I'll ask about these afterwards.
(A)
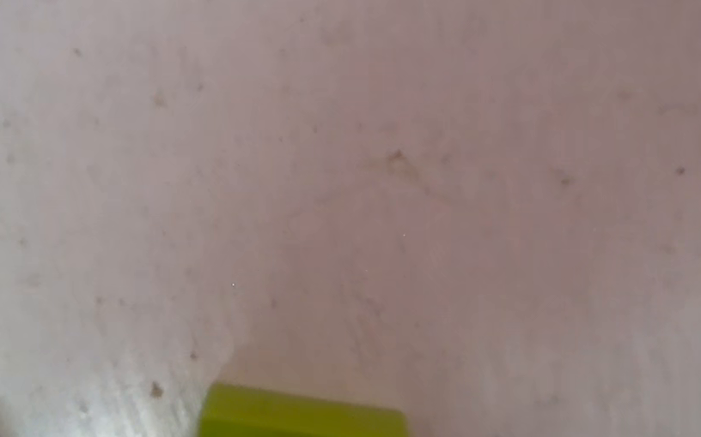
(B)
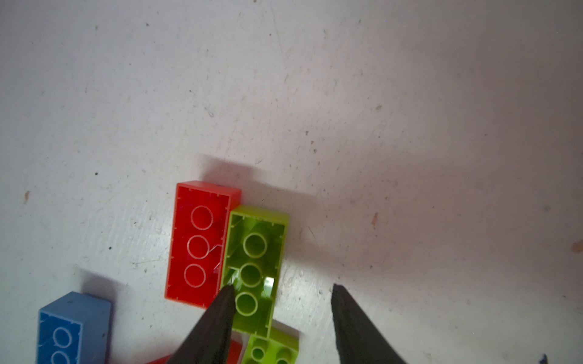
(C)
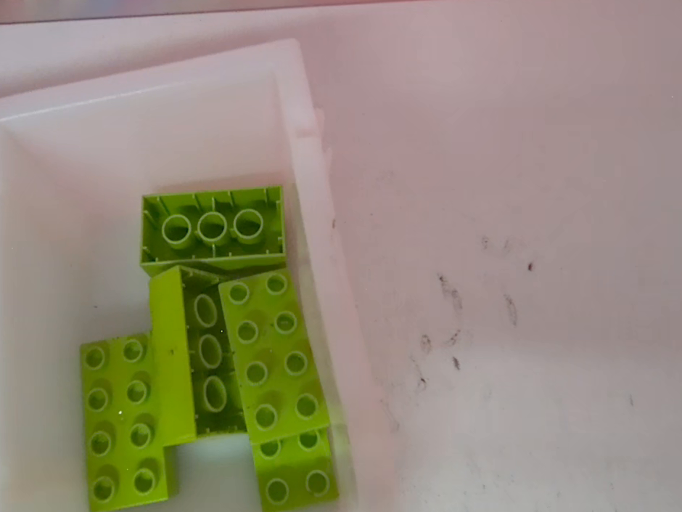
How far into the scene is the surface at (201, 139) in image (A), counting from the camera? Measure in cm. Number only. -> 8.3
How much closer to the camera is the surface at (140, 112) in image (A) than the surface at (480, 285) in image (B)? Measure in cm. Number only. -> 3.9
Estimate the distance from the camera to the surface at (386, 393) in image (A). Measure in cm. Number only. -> 9.2
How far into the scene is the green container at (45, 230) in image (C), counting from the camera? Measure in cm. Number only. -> 18.3
